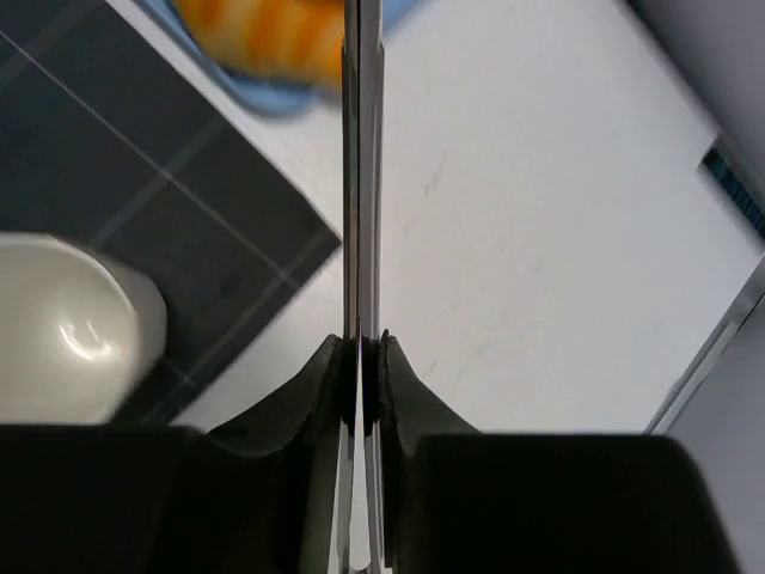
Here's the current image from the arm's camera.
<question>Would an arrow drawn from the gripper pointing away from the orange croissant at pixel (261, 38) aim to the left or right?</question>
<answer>right</answer>
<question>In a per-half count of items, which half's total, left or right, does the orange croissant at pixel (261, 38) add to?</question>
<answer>left</answer>
